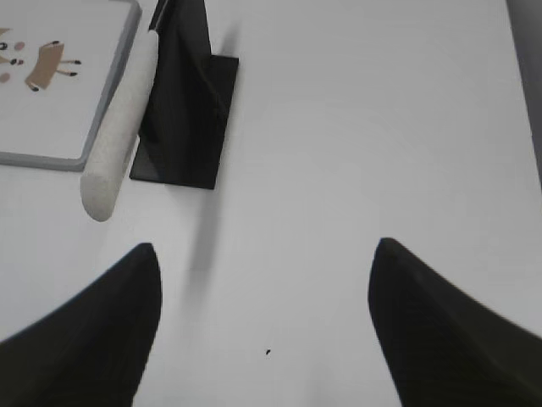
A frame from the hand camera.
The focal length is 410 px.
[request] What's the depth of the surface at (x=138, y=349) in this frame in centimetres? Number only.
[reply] 10.1
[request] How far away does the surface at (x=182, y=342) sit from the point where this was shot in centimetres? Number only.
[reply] 32.6
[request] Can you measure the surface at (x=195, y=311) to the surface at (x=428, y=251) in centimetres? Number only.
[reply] 20.5
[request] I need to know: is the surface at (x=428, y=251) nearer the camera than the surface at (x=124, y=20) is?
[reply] yes
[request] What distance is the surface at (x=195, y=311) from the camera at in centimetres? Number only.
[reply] 33.5
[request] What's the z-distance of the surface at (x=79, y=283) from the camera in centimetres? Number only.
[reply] 34.0
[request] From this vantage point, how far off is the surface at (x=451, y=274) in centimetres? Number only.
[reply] 35.6
